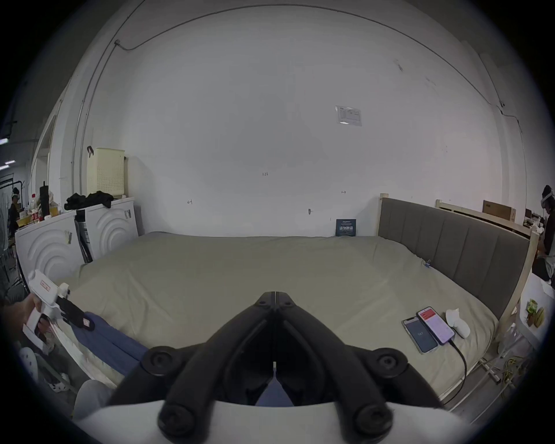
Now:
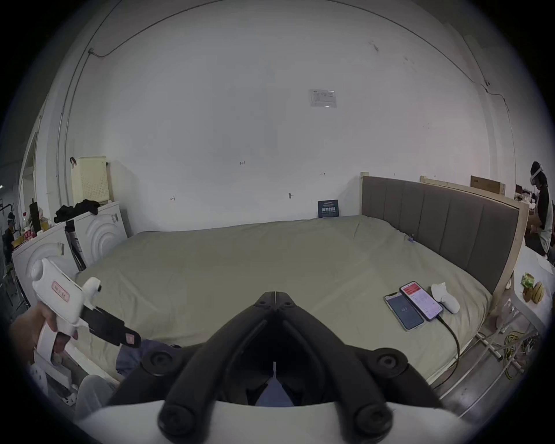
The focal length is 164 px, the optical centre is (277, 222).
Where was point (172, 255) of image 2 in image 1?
[186, 260]
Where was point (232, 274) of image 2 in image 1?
[251, 288]
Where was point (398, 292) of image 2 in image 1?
[415, 317]
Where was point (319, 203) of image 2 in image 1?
[337, 221]
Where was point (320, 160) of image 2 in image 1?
[342, 179]
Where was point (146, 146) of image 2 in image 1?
[167, 145]
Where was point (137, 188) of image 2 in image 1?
[154, 186]
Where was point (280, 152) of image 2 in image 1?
[303, 167]
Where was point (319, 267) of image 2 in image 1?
[340, 288]
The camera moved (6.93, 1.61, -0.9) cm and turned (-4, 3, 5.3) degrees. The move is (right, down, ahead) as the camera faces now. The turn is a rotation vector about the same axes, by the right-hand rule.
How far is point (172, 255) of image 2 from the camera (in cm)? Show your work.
Same point in image 1: (186, 260)
Lens distortion: too large to triangulate
Depth by eye ≈ 76.3 cm
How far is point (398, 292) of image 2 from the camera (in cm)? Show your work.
Same point in image 1: (415, 317)
Lens distortion: too large to triangulate
Depth by eye ≈ 39.9 cm
